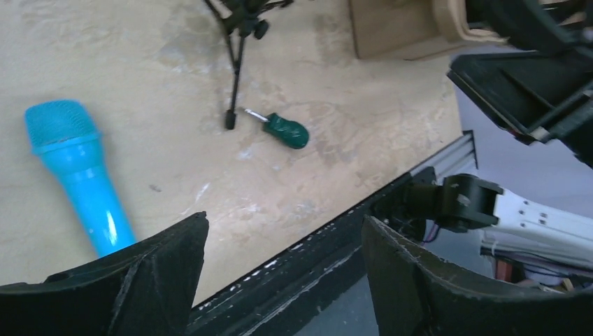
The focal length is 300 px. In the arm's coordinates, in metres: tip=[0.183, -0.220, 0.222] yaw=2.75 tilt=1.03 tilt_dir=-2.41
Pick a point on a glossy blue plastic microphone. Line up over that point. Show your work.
Glossy blue plastic microphone: at (64, 136)
Going straight down, the gripper lands at: (174, 199)
Error right in the picture ≈ -0.094 m
Error up in the picture ≈ 0.053 m
Picture right, in the arm's axes = (cos(yaw), sin(yaw)) = (cos(2.75), sin(2.75)) = (-0.924, 0.382)
Picture up, in the arm's axes = (-sin(yaw), cos(yaw)) = (-0.382, -0.924)
Move = error right × picture right + error up × picture up = -0.094 × (-0.924, 0.382) + 0.053 × (-0.382, -0.924) = (0.067, -0.085) m
Goal = tip + move = (0.183, -0.220) + (0.067, -0.085) = (0.250, -0.305) m
Length of the move = √(0.067² + (-0.085)²) = 0.108 m
Lined up before moving (within 0.02 m)? 0.108 ≥ 0.02, so no
